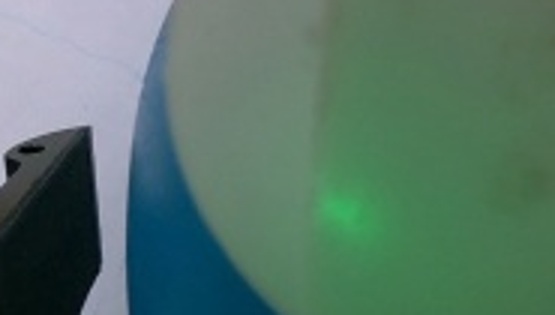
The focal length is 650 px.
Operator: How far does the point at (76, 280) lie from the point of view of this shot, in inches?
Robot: The point at (76, 280) is at a depth of 4.1 in.
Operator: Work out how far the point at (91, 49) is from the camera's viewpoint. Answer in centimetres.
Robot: The range from the camera to the point at (91, 49) is 24.0 cm.
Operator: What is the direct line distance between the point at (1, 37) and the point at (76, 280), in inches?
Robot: The actual distance between the point at (1, 37) and the point at (76, 280) is close to 6.7 in.
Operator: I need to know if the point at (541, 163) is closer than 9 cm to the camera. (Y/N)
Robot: Y.
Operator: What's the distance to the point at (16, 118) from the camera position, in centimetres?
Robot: Looking through the camera, the point at (16, 118) is about 23.4 cm away.
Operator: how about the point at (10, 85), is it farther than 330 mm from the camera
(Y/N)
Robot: N.
